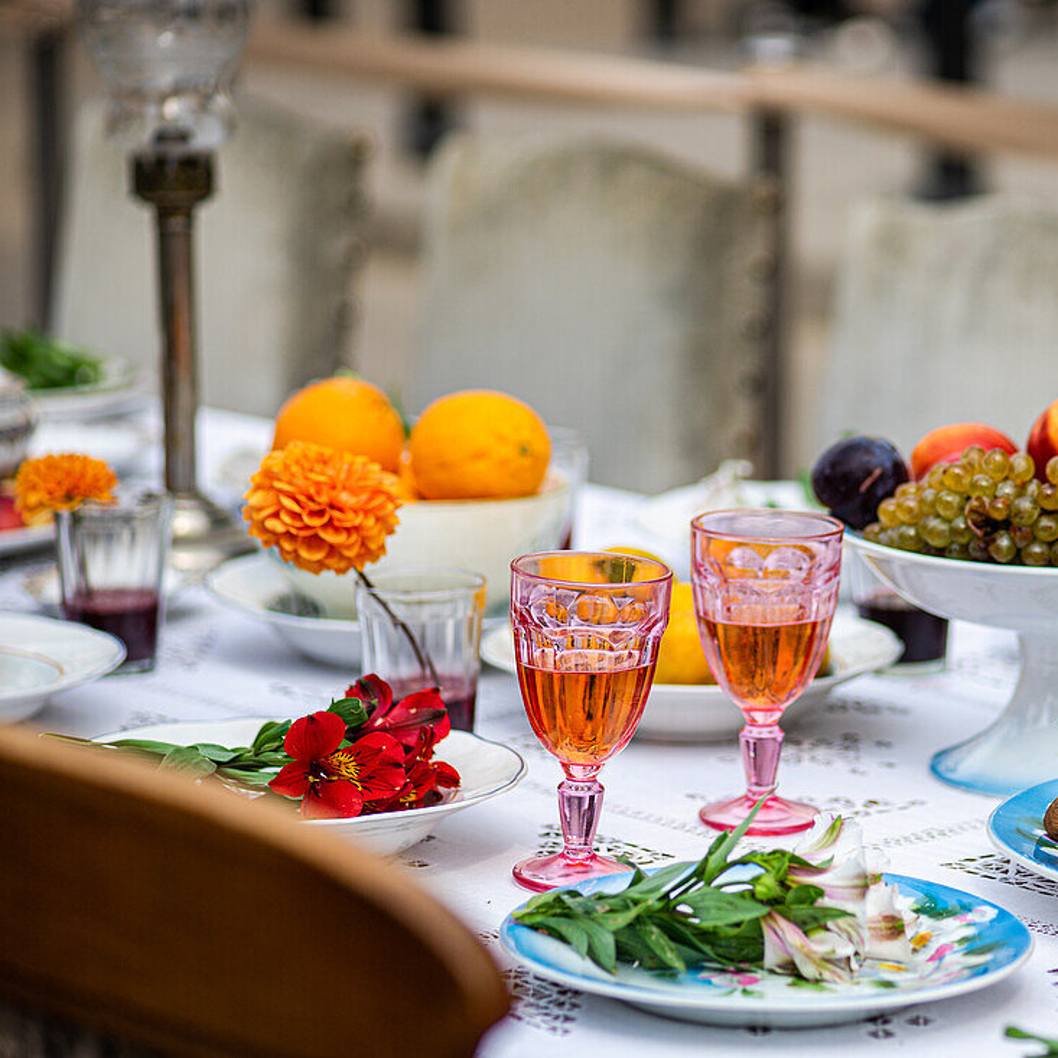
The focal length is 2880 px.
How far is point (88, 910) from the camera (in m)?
1.037
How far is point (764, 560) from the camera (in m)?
1.424
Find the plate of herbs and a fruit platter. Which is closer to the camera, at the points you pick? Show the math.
Plate of herbs: at (767, 936), depth ≈ 123.2 cm
Fruit platter: at (1050, 556), depth ≈ 147.7 cm
Comparison: 123.2 < 147.7
Closer to the camera: plate of herbs
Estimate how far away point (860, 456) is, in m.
1.580
